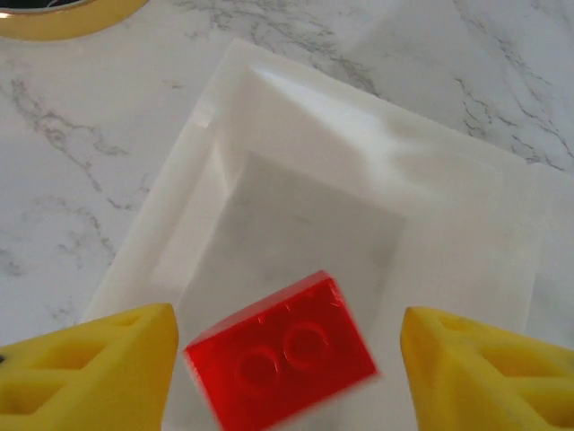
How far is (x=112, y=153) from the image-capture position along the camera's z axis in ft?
0.65

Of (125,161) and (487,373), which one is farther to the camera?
(125,161)

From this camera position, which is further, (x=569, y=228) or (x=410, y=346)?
(x=569, y=228)

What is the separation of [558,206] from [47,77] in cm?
31.7

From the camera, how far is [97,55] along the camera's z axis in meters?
0.21

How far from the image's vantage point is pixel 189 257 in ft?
0.54

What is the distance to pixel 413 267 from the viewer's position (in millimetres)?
194

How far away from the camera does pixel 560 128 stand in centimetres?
22.9

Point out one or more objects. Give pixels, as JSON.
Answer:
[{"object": "red lego", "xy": [282, 355]}]

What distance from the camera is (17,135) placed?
0.636 feet

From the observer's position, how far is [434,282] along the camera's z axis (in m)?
0.19

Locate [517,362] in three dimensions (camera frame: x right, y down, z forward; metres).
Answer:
(0.046, 0.030, 0.069)

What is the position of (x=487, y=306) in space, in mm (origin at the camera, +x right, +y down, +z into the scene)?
(67, 31, 115)

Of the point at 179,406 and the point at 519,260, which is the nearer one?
the point at 519,260

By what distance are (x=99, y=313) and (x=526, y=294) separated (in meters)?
0.14

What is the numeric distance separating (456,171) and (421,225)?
0.06 metres

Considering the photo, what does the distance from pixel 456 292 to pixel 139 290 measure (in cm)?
16.4

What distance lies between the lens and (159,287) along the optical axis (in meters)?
0.13
